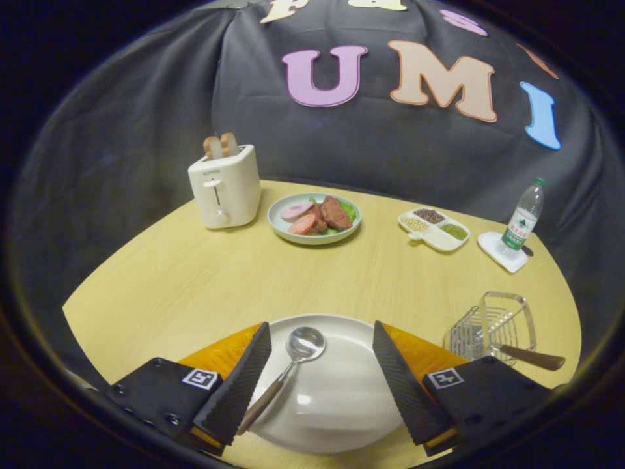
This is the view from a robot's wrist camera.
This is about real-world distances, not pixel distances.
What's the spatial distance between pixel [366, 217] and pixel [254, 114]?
24.5 in

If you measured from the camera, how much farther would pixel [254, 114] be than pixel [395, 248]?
11.0 in

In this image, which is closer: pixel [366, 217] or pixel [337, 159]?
pixel [366, 217]

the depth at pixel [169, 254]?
15.4 in

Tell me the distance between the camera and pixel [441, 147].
20.2 in

